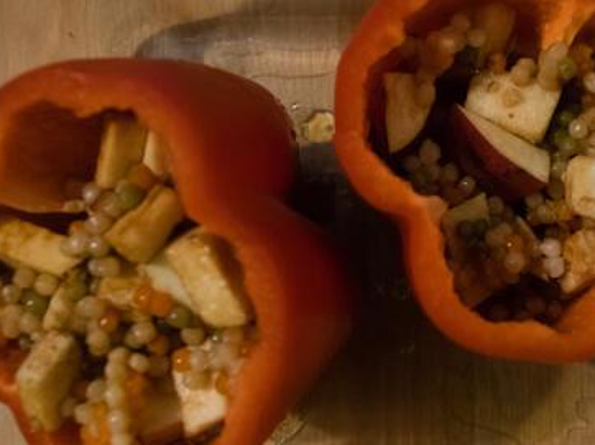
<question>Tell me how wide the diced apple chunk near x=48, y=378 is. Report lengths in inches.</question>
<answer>0.5 in</answer>
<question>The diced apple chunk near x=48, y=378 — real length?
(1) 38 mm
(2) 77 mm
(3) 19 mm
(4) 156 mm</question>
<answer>(3)</answer>
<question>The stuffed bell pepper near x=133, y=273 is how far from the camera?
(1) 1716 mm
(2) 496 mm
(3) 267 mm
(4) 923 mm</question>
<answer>(3)</answer>
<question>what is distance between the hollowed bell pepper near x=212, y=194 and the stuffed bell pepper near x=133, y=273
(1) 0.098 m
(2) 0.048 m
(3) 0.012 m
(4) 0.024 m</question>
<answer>(4)</answer>
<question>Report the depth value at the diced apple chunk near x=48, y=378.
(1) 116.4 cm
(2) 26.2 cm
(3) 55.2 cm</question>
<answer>(2)</answer>
